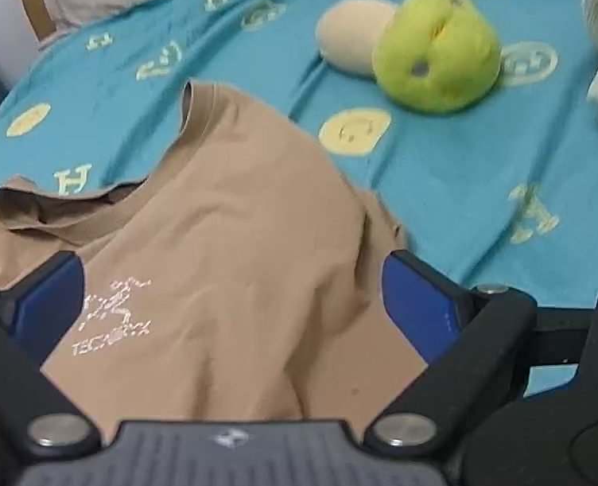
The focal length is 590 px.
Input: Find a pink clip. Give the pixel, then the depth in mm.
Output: I'd need a view that shows the pink clip, and this one doesn't.
